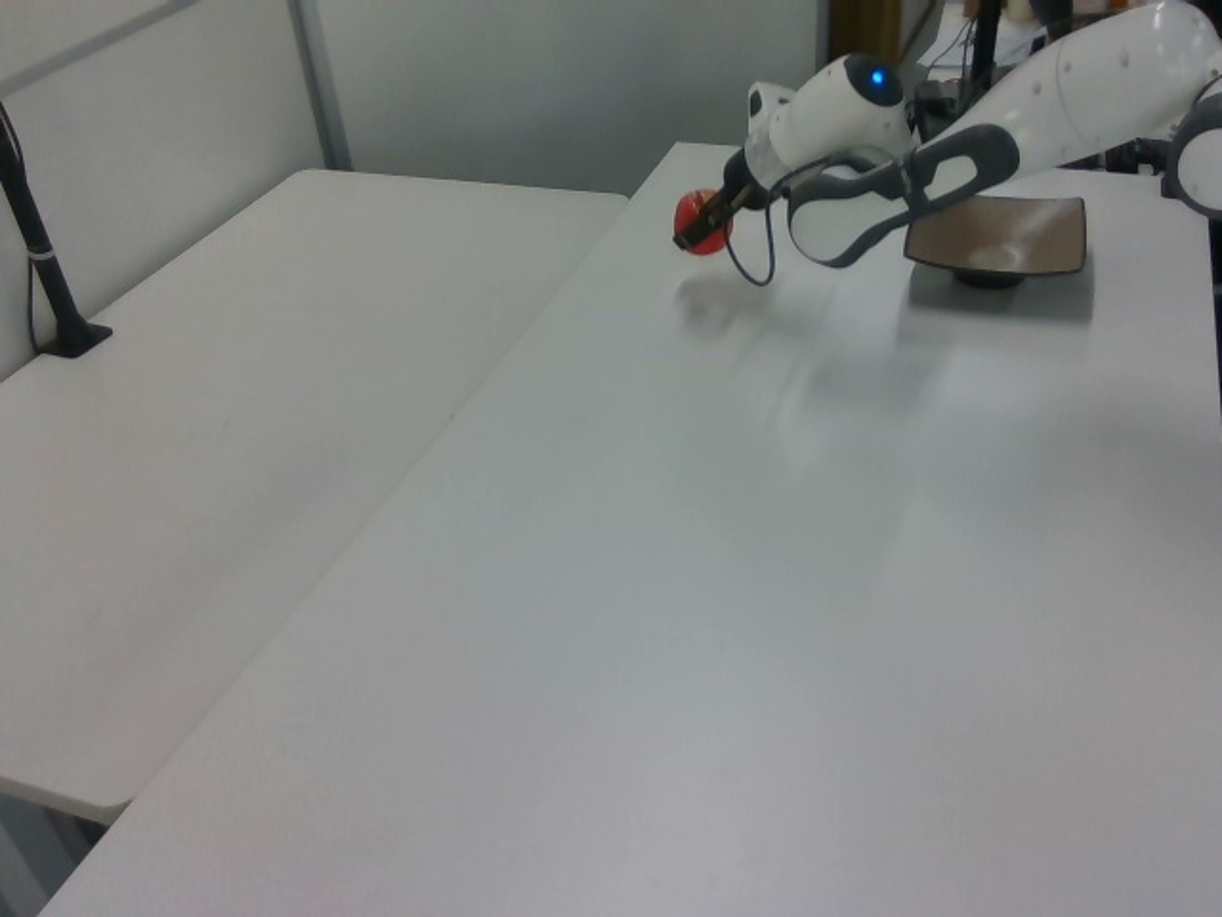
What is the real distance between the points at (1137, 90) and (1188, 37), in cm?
5.4
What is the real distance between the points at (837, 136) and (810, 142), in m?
0.03
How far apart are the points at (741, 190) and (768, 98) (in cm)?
10.6
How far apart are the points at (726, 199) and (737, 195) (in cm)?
1.9
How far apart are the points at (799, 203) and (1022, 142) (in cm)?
23.3
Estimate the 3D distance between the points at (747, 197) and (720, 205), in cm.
3.9
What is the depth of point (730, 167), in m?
1.37
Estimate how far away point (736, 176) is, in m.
1.36
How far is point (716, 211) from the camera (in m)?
1.39
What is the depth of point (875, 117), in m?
1.20
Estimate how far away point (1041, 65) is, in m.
1.05
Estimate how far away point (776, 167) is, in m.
1.30
